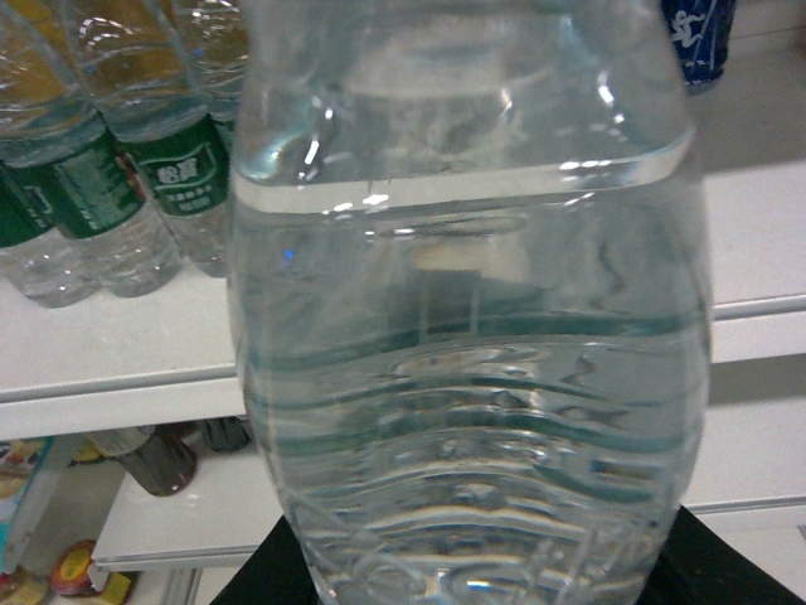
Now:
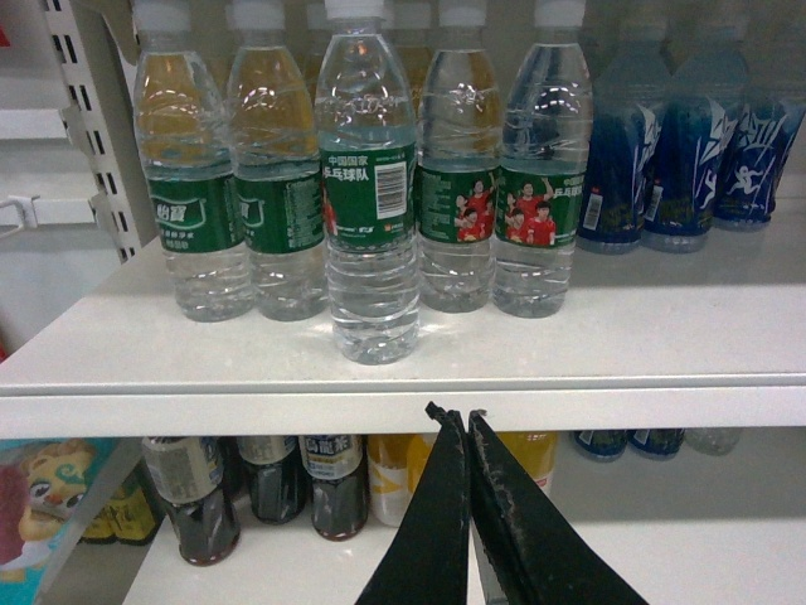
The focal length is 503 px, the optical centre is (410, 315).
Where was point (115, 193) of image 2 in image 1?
out of view
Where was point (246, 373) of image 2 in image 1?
[75, 370]
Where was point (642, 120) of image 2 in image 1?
out of view
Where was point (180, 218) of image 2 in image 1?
out of view
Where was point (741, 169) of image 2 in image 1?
[677, 15]
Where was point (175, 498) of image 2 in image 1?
[112, 452]
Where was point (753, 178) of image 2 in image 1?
[693, 25]
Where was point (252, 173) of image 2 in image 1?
[12, 159]
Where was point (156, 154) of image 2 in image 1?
out of view
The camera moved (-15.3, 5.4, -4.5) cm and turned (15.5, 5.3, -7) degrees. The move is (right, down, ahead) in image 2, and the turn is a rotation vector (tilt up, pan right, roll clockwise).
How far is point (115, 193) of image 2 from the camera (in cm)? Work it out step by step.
Match in image 1: out of view, so can't triangulate
Estimated depth ≈ 62.5 cm
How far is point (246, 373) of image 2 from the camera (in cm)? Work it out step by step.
Match in image 1: (75, 370)
Lens distortion: small
Corrected for the turn = (75, 370) rotated by (-15.5, -5.3, 7) degrees = (-34, 473)
Shift in x = -34 − 246 = -280 px
Pixels from centre = -34 − 410 = -444 px
Depth = (focal length × move right − pixels from centre × move ahead) / shift = (503 × (-15.3) − (-444) × (-4.5)) / (-280) = (-7695.9 − 1998) / (-280) = -9693.9 / (-280) = 34.6 cm
